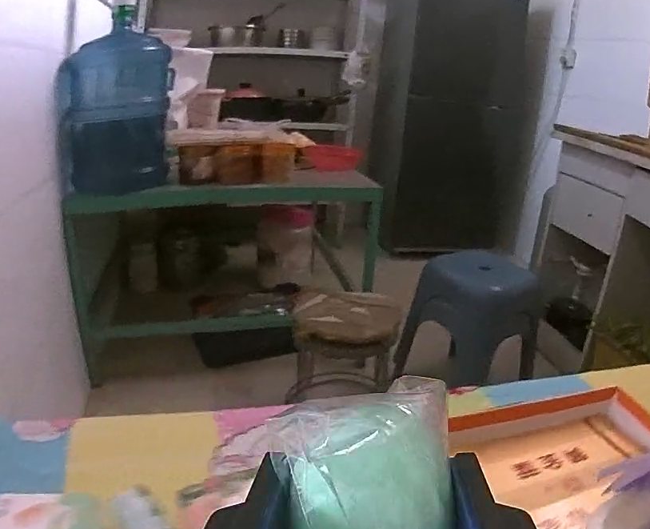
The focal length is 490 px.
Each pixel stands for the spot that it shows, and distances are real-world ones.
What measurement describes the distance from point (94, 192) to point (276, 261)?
83.9 centimetres

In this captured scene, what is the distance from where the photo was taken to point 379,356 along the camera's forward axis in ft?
3.481

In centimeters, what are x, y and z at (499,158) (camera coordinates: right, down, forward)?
(85.4, -54.8, 233.1)

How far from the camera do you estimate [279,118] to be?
2296mm

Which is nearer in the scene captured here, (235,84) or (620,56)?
(620,56)

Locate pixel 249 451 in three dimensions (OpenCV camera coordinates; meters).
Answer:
(-0.062, 0.145, 0.367)

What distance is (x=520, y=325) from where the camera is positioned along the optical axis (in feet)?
3.875

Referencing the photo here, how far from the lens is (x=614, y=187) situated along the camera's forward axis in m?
1.189

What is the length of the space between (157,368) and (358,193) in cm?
78.4

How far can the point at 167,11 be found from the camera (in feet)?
7.059

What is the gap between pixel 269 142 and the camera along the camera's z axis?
3.993 ft

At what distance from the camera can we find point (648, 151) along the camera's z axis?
1033 millimetres

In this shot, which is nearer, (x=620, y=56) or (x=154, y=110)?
(x=154, y=110)

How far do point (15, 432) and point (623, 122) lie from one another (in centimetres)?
216.5

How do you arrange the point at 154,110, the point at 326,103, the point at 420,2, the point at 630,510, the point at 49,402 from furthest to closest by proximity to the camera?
the point at 326,103 → the point at 420,2 → the point at 154,110 → the point at 49,402 → the point at 630,510

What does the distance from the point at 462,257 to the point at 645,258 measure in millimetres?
551

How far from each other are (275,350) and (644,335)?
3.594 feet

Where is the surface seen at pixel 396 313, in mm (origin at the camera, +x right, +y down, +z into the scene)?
(163, 111, 1124)

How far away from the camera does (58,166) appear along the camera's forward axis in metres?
1.066

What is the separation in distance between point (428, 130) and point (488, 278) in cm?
120.8

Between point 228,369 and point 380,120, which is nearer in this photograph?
point 228,369

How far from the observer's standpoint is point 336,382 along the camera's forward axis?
4.352 feet

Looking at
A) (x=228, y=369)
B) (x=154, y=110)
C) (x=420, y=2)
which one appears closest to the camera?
(x=154, y=110)
